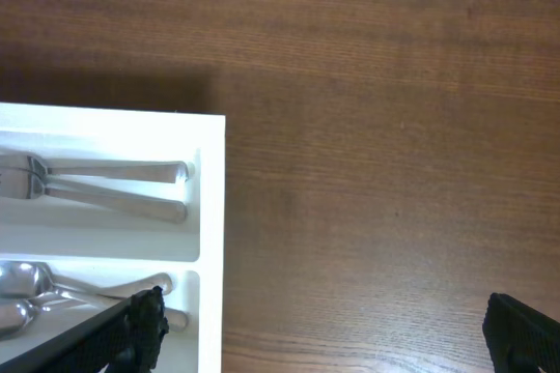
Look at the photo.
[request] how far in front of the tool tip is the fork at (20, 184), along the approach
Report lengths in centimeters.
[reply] about 20.1 cm
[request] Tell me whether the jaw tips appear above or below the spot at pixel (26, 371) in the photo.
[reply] above
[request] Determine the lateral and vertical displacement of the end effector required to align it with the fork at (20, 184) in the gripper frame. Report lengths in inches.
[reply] 10.8 in to the left, then 2.1 in down
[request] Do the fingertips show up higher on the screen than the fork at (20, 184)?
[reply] no
